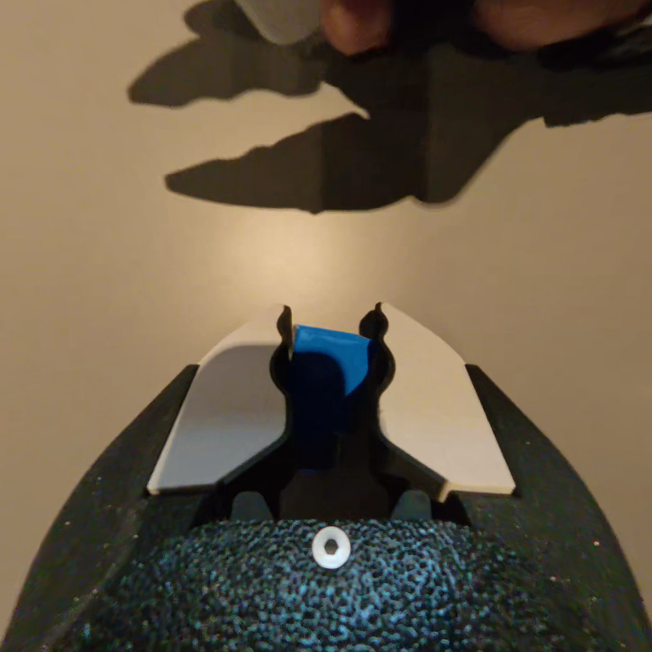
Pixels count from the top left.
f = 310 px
Which object lies further away from the lens, the surface at (405, 366) or the table at (82, 245)?
The table at (82, 245).
Which object lies further away from the lens, the surface at (576, 575) or the blue block at (331, 352)?
The blue block at (331, 352).
Which object lies further away from the lens, the surface at (83, 393) or the surface at (490, 107)?
The surface at (490, 107).
